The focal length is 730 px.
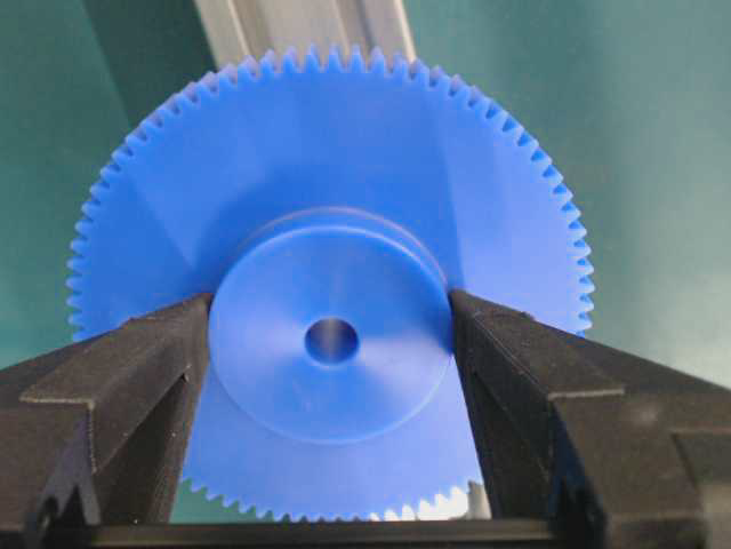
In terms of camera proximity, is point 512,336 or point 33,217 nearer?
point 512,336

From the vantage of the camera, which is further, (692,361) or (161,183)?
(692,361)

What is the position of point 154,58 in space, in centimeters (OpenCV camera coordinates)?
(-6.5, -6.9, 23.8)

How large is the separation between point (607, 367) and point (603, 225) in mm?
153

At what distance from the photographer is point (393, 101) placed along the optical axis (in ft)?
0.487

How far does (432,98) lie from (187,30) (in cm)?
11.8

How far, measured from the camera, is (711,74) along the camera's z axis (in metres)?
0.227

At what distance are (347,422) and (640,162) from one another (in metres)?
0.142

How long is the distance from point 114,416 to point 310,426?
6.3 cm

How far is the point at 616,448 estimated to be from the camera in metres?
0.083

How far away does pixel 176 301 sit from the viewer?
0.544 ft

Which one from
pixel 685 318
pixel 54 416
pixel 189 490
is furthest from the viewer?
pixel 189 490

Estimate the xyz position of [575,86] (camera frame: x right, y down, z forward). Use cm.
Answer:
(7.1, -5.8, 23.2)

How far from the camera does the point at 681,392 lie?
94 mm

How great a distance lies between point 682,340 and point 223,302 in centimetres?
18.5

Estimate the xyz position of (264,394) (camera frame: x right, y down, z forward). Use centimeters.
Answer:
(-1.9, 2.7, 15.9)

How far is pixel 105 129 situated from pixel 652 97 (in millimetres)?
181

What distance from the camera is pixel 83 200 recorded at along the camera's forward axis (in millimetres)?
258

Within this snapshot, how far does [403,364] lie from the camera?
0.156 m

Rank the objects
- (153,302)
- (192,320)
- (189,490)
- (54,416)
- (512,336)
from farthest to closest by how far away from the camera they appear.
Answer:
(189,490) > (153,302) > (192,320) > (512,336) > (54,416)

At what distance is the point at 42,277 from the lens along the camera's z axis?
27.0 centimetres

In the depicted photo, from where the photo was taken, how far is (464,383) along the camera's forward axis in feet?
0.490

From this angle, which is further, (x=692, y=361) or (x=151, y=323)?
(x=692, y=361)
